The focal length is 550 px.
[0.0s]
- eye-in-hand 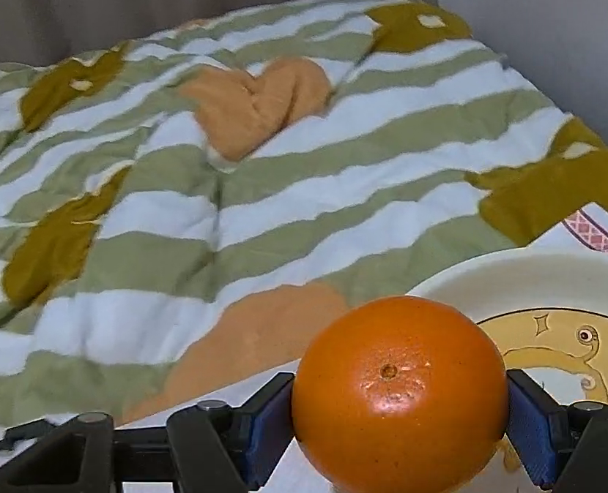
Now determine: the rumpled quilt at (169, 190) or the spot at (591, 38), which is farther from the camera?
The spot at (591, 38).
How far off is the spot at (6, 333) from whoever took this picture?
Approx. 55.6 centimetres.
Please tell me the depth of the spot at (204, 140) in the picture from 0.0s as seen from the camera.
Approx. 68.0 centimetres.
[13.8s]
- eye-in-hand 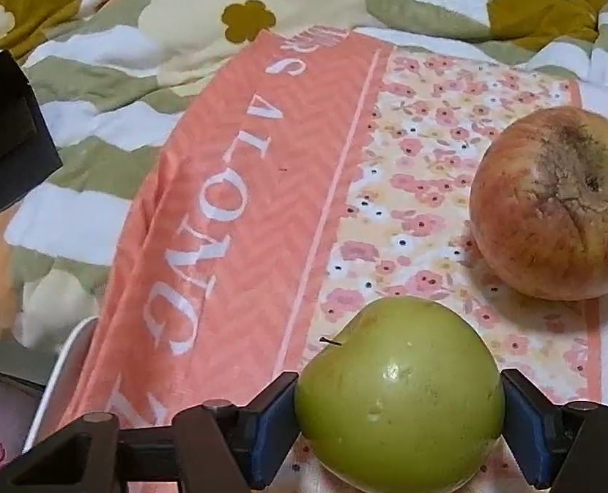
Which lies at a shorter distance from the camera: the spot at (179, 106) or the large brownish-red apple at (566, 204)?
The large brownish-red apple at (566, 204).
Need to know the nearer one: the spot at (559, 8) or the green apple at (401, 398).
The green apple at (401, 398).
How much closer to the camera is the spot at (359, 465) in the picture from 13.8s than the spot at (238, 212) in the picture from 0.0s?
53.6 centimetres.
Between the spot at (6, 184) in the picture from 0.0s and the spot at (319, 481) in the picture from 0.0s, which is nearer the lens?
The spot at (319, 481) in the picture from 0.0s.
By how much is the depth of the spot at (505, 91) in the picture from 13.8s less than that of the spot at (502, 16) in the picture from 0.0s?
70.1 centimetres.
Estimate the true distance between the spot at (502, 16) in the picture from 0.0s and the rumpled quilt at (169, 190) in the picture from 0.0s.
Approx. 75.3 centimetres.
